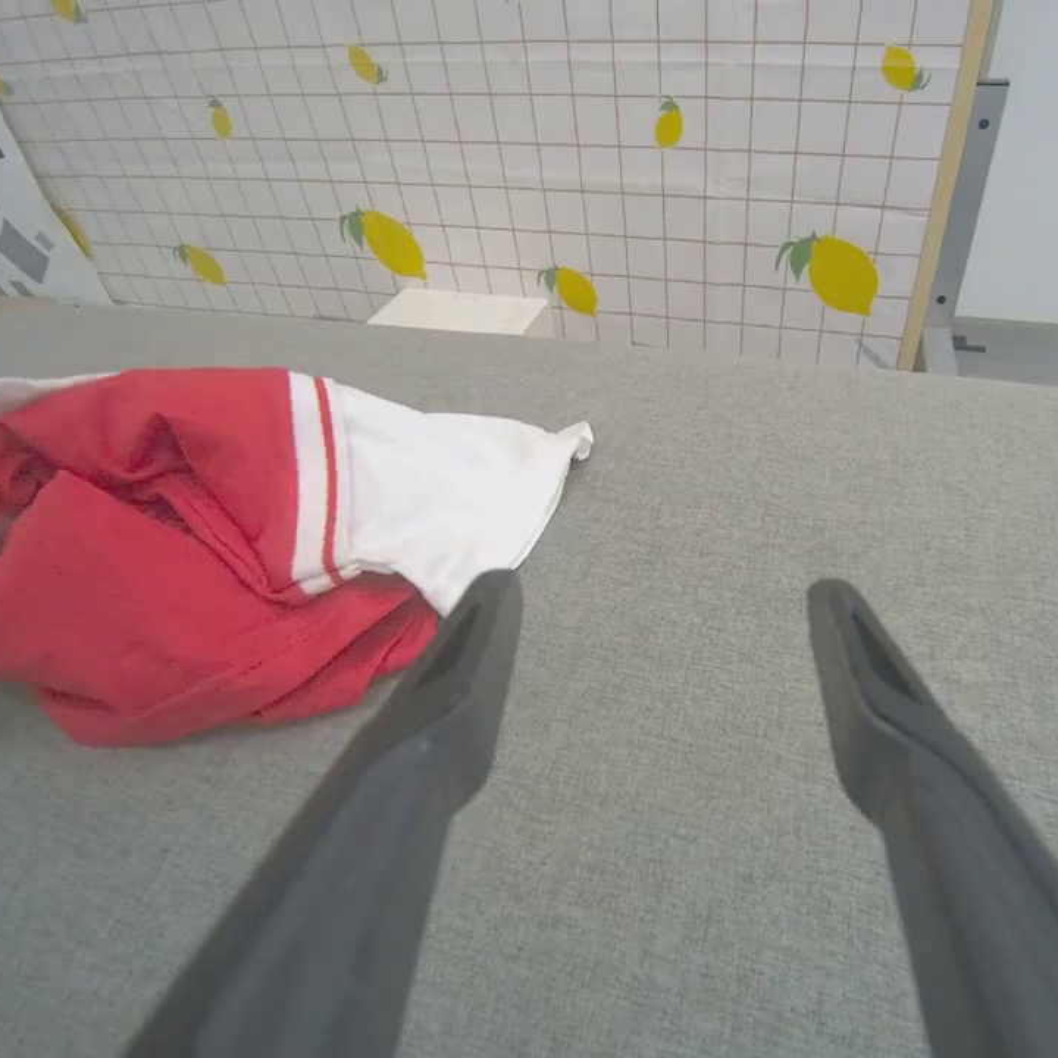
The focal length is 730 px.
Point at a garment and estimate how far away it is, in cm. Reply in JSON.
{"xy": [138, 544], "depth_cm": 22.7}
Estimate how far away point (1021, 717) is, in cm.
22.7
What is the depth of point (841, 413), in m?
0.36
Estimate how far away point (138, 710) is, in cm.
22.2
